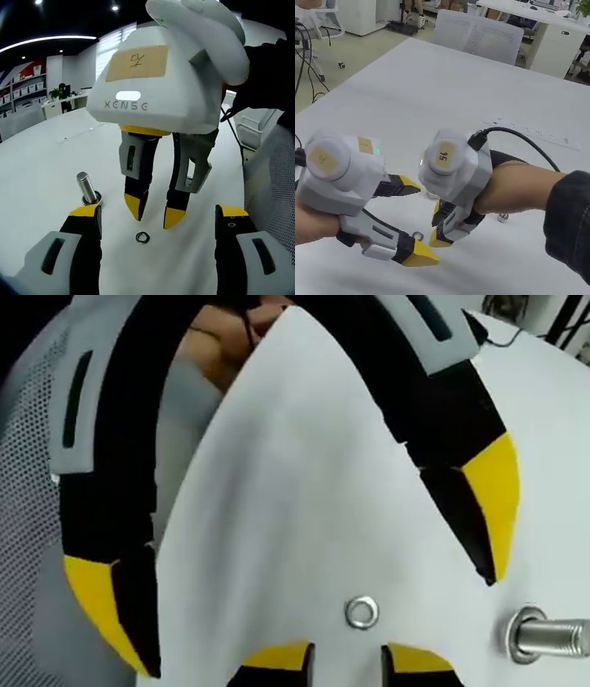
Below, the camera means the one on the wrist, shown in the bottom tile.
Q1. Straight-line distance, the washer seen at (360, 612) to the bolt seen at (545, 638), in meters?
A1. approx. 0.103 m

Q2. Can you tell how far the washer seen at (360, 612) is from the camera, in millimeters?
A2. approx. 145 mm

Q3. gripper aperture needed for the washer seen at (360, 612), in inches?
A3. approx. 0.8 in

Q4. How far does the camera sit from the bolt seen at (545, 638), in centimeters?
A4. approx. 9.8 cm

